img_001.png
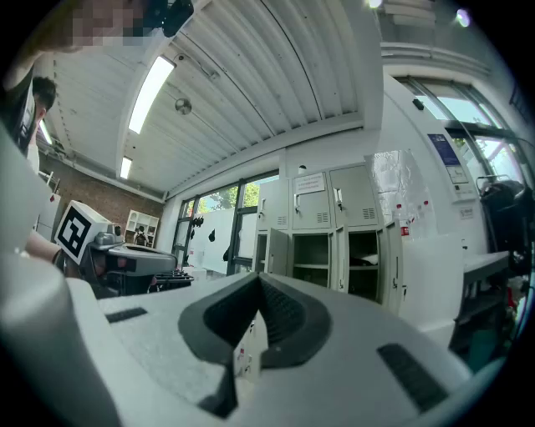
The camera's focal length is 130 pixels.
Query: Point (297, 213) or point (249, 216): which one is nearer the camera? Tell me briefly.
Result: Point (297, 213) is closer to the camera.
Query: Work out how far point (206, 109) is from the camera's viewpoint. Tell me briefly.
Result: About 1.33 m.
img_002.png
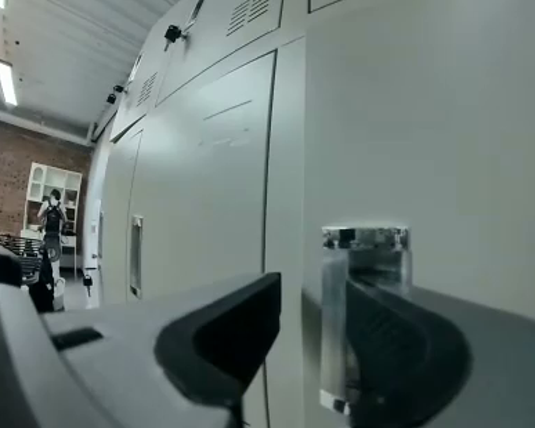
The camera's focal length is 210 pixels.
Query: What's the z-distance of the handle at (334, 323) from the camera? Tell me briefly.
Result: I'd say 0.12 m.
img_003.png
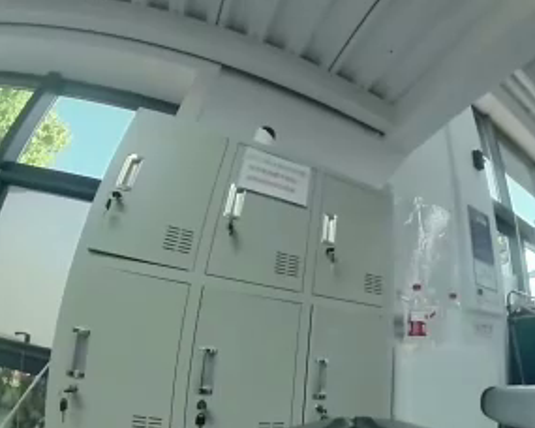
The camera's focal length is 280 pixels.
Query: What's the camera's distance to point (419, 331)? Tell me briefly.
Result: Looks like 0.80 m.
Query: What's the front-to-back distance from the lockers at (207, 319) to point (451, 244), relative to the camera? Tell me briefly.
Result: Roughly 0.46 m.
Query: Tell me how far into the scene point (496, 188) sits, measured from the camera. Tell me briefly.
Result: Estimated at 2.69 m.
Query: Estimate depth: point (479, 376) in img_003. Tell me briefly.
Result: Its depth is about 0.72 m.
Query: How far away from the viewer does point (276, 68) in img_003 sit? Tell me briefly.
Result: 1.67 m or so.
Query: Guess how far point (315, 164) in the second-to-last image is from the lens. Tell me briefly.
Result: 0.12 m from the camera.
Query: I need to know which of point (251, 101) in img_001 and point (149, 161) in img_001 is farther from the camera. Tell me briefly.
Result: It would be point (149, 161) in img_001.
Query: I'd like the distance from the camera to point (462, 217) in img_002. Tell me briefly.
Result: Looks like 0.07 m.
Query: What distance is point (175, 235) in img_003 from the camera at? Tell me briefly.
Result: About 0.74 m from the camera.
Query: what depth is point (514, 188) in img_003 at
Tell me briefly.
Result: About 3.02 m from the camera.
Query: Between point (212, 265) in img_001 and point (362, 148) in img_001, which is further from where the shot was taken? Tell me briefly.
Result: Point (212, 265) in img_001, I'd say.
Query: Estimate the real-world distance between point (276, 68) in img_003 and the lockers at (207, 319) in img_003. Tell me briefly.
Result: 1.49 m or so.
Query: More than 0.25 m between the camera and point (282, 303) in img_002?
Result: nope
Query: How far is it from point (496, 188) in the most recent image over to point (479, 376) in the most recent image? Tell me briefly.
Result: Somewhere around 2.91 m.
